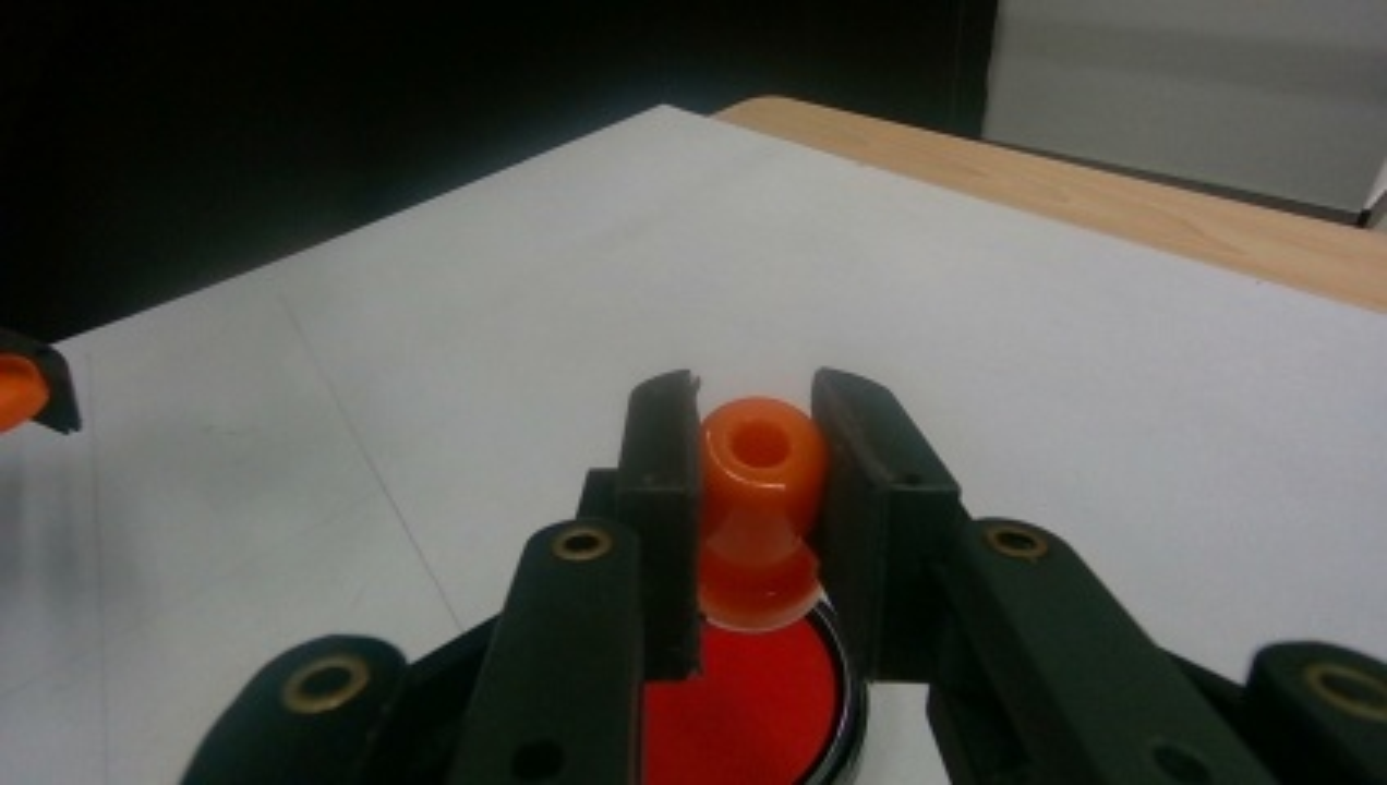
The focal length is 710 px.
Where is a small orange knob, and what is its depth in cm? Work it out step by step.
Location: (763, 443)
Edges: (763, 400), (763, 629)
Apparent span = 629 - 400 = 229 px
Physical span ~ 3.1 cm
Depth = focal length * physical span / apparent span = 710 * 3.1 / 229 = 9.6 cm
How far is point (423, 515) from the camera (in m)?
0.24
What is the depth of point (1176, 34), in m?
1.26
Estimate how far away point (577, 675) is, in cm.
5.3
